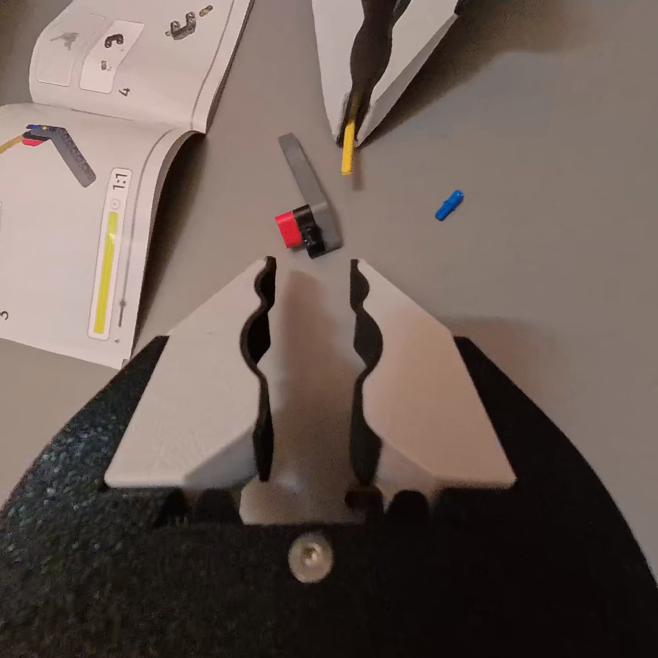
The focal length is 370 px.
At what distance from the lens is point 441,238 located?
174 mm

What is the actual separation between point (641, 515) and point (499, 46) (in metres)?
0.23

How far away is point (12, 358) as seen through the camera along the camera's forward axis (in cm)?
16.9

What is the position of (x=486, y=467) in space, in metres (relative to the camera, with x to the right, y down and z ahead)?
(0.027, 0.024, 0.069)

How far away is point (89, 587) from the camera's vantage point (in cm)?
4.8

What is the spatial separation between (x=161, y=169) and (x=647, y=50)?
0.831 feet

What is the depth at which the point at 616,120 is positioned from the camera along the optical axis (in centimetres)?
18.3

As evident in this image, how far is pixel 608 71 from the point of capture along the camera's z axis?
0.19 meters

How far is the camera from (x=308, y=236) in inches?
6.28

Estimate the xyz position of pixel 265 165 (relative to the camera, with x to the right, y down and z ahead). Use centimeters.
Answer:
(-3.4, -8.6, 18.4)

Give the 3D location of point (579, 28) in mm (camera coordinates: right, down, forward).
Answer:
(134, -163, 193)

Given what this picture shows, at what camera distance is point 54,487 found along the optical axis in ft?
0.20

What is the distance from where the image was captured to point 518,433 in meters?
0.07

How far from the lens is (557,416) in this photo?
15.9cm

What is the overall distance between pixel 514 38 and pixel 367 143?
102mm

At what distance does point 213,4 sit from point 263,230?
150mm
